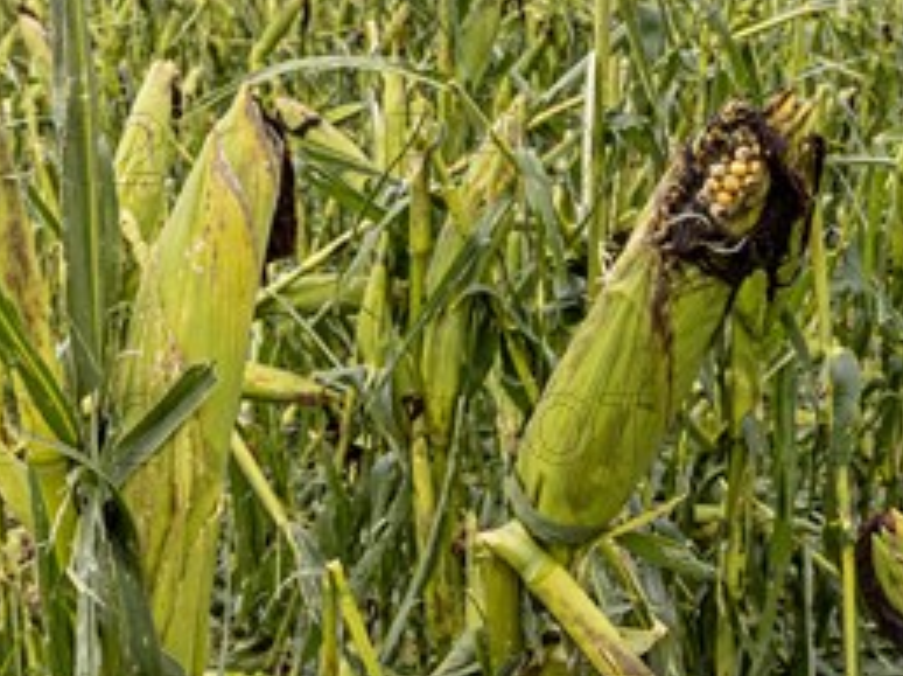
Prompt: the corn cob at (187, 338), width
A: 20 cm
B: 13 cm
C: 8 cm
D: 5 cm
Response: D

Prompt: How long is it, the corn cob at (187, 338)?
A: 25 cm
B: 42 cm
Response: A

